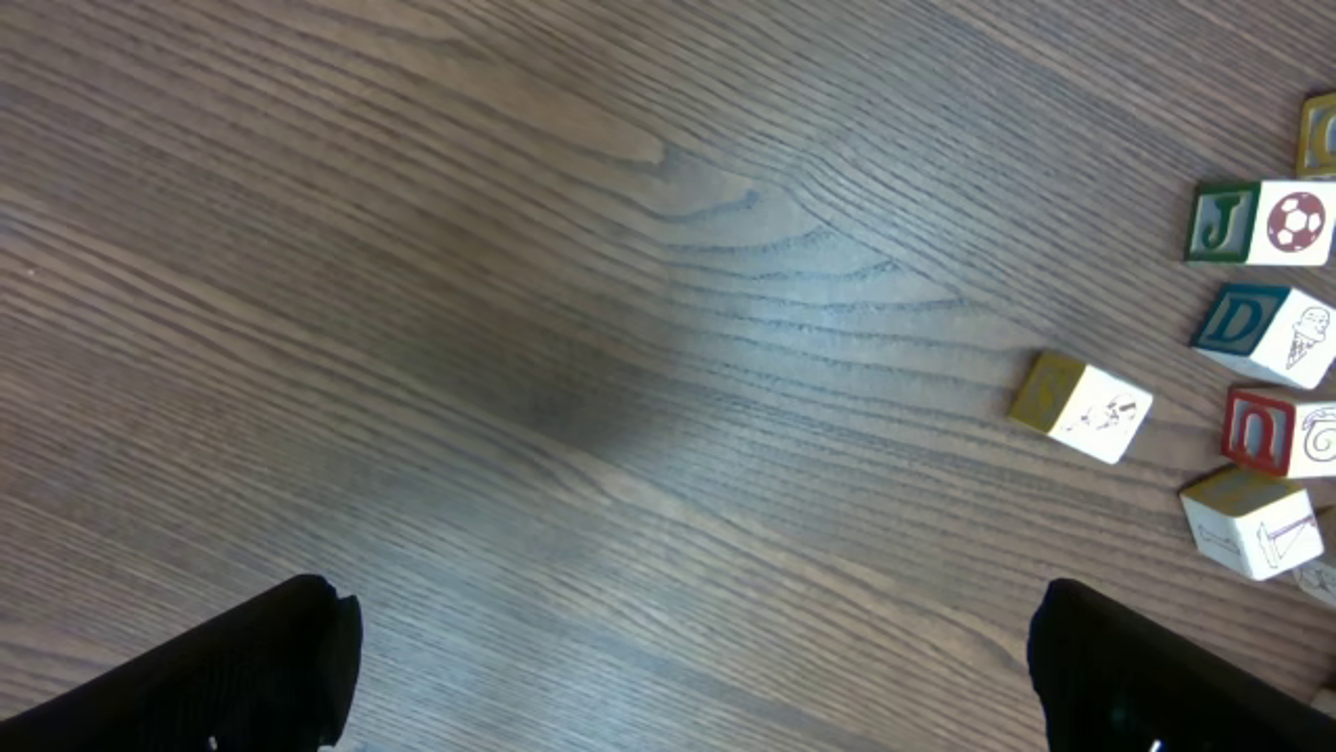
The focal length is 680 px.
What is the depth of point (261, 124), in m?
0.245
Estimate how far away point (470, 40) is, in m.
0.244
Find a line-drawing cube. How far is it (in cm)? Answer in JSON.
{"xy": [1263, 337], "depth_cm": 25.0}
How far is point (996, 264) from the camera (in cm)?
27.0
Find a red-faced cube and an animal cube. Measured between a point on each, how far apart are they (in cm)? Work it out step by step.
Red-faced cube: at (1278, 420), depth: about 26.4 cm
Animal cube: at (1078, 404), depth: about 25.0 cm
Offset across the image: about 8.9 cm
Depth offset = 26.4 - 25.0 = 1.4 cm
Straight-line distance = sqrt(offset across the image^2 + depth offset^2) = sqrt(8.9^2 + 1.4^2) = 9.0 cm
